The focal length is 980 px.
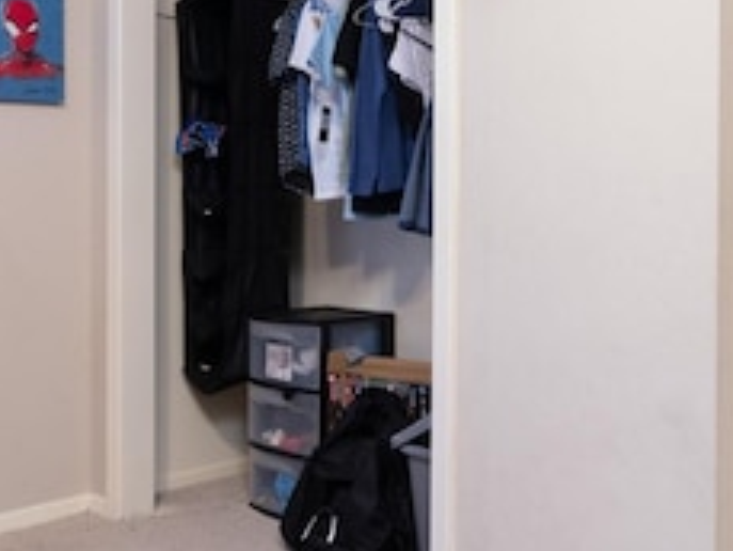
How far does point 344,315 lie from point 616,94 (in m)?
1.43

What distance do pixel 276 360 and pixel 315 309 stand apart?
0.86ft

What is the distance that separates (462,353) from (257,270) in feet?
4.17

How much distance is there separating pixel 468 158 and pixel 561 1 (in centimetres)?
34

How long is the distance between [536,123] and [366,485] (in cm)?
107

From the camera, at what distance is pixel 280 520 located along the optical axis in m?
2.82

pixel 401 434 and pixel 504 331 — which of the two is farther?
pixel 401 434

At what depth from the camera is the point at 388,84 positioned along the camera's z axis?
251 centimetres

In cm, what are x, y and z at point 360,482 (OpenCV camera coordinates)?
(-2, 50, 244)

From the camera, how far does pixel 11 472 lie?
273 centimetres

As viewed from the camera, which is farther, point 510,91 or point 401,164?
point 401,164

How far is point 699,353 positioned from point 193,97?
6.19 ft

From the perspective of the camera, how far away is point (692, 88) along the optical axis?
155 centimetres

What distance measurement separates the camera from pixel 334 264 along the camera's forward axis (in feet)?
10.6

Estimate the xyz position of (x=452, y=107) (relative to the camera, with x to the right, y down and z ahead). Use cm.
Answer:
(17, -33, 190)

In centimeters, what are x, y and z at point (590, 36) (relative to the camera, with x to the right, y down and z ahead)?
(39, -41, 168)

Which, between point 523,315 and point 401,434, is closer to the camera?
point 523,315

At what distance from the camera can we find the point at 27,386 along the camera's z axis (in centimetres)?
275

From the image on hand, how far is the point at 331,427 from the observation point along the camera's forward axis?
273cm

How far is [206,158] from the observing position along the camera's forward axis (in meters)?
2.95

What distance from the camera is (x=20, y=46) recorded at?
2635 mm
